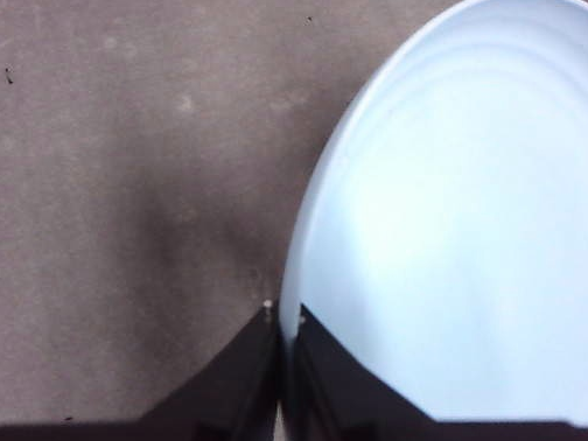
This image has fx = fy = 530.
**Question:** How far from the camera would you say point 216,169 is in cm? Use a full sentence.
**Answer:** Point 216,169 lies at roughly 37.8 cm from the camera.

**Question:** How far away does point 569,201 sit from the point where this was shot in cm? Use a full sentence.
**Answer:** The camera is separated from point 569,201 by 20.0 cm.

**Question:** For point 4,294 and point 323,142, whose distance to the camera is larger? Use a full sentence.
**Answer:** From the camera's viewpoint, the farther of point 4,294 and point 323,142 is point 323,142.

**Question:** Need depth of point 159,16 from the camera. Report lengths in cm. Use a full sentence.
**Answer:** The image puts point 159,16 at a depth of 43.0 cm.

**Question:** Estimate the camera's range to point 538,214. Report lengths in cm. Use a full sentence.
**Answer:** Point 538,214 has a depth from the camera of 19.2 cm.

**Question:** Report the depth value at point 316,342. Report lengths in cm. Use a full sentence.
**Answer:** Along the camera's viewing axis, point 316,342 is 10.6 cm out.

**Question:** How far does point 316,342 sit from point 159,16 in cm? Use a full sentence.
**Answer:** The distance from point 159,16 to point 316,342 is 39.3 cm.

